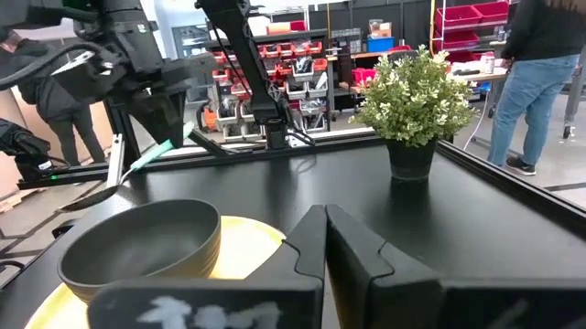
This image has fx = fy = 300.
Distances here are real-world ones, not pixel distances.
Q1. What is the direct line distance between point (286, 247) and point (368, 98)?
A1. 45.6 centimetres

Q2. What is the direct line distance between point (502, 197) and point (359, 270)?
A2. 47.8 centimetres

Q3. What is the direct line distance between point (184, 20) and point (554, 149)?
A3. 467.5 centimetres

